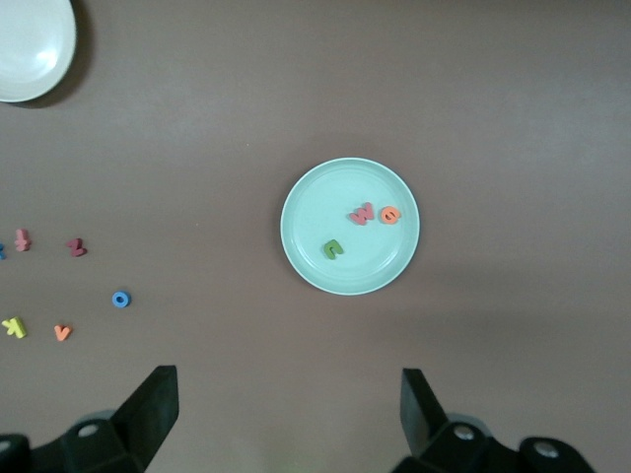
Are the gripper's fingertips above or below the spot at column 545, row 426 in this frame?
above
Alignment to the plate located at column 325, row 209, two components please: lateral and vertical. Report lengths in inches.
right 1.0 inches / up 2.2 inches
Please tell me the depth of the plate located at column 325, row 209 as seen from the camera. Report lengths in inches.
22.0 inches
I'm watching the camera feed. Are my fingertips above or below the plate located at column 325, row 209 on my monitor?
below
